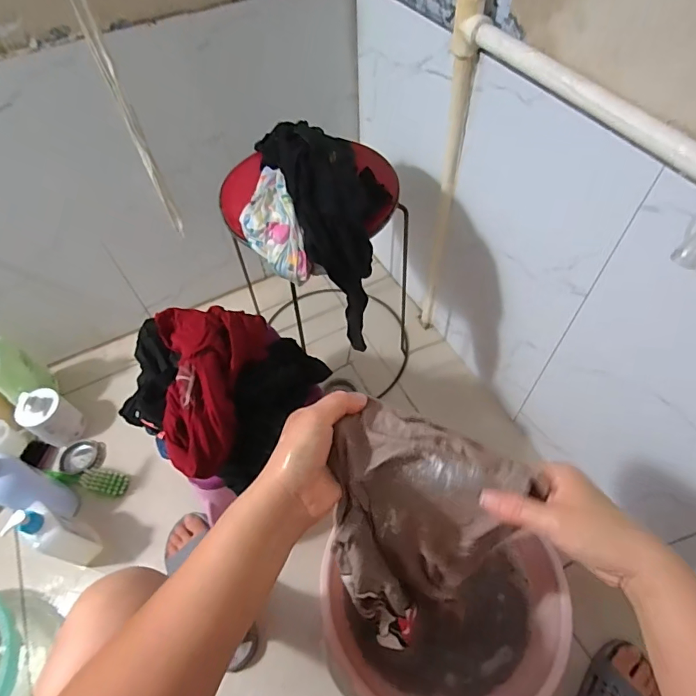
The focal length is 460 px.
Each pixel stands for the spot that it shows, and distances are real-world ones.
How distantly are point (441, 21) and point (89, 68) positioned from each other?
565 millimetres

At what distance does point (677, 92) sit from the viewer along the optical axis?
433 mm

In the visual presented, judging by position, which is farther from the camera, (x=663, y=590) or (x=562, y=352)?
(x=562, y=352)

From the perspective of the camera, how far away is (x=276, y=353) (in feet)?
2.024

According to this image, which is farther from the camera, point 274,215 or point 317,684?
point 317,684

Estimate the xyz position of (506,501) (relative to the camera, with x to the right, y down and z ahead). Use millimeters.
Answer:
(125, 121, 362)

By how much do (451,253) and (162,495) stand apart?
753 mm

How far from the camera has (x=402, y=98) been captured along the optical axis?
2.752ft

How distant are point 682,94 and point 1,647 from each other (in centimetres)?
122.1

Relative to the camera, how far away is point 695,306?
1.632ft

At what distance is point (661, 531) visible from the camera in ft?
2.255

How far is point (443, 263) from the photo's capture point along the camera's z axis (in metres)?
0.953

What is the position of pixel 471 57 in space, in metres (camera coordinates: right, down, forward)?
(0.167, -0.393, 0.619)

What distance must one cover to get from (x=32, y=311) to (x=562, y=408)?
1.109 m

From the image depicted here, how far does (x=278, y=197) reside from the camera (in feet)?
2.126

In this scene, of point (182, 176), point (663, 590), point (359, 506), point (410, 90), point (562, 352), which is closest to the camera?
point (663, 590)

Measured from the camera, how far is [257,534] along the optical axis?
0.329m

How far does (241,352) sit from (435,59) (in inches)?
22.22

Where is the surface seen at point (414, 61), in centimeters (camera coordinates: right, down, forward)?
(11.0, -47.8, 76.4)

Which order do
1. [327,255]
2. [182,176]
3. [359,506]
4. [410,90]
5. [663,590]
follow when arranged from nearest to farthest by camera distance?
[663,590]
[359,506]
[327,255]
[410,90]
[182,176]

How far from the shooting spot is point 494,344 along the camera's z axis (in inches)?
36.51

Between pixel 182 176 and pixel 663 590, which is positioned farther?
pixel 182 176

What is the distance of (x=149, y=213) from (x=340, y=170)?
577mm
